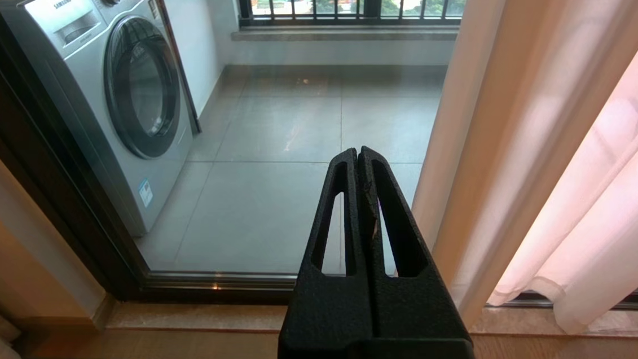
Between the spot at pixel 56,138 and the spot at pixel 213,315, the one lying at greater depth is the spot at pixel 213,315.
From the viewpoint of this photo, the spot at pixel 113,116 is 1038 mm away.
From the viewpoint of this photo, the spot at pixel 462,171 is 494 mm away.
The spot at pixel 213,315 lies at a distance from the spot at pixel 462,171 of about 891 mm.
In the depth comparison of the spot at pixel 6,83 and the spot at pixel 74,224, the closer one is the spot at pixel 6,83.
